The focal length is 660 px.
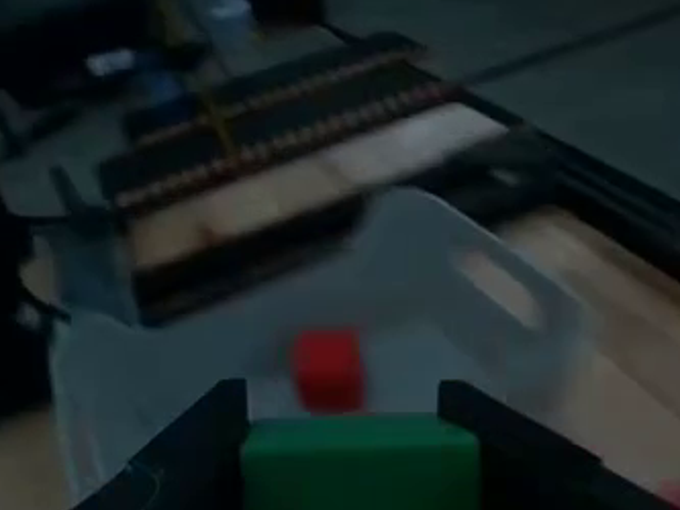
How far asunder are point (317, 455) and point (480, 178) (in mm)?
407

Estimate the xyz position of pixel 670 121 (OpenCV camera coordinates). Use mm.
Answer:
(1042, -420, 2222)

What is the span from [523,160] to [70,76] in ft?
1.44

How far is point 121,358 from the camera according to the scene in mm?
303

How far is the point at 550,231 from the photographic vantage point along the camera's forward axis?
430 mm

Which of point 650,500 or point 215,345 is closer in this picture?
point 650,500

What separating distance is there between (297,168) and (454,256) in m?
0.26

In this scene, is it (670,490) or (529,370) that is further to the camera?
(670,490)

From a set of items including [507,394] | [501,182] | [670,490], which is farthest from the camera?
[501,182]

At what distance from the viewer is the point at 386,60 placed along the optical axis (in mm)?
3088

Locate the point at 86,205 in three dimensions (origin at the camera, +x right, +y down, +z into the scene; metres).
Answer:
(-0.200, -0.039, 0.513)

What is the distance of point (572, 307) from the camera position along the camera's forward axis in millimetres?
255

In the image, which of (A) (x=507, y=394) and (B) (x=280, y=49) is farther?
(B) (x=280, y=49)

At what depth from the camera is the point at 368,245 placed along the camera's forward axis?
13.58 inches

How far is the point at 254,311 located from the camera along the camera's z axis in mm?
332

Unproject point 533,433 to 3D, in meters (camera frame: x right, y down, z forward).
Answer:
(0.024, 0.023, 0.085)

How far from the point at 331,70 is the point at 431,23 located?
0.66 m

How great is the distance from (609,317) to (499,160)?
15.7cm

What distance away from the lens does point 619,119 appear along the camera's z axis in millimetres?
2300

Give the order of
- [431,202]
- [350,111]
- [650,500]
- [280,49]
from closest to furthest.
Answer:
1. [650,500]
2. [431,202]
3. [350,111]
4. [280,49]

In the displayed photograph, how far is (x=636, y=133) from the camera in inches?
86.74

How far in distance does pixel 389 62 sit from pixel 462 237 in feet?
9.51

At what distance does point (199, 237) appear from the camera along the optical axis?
1.599 ft
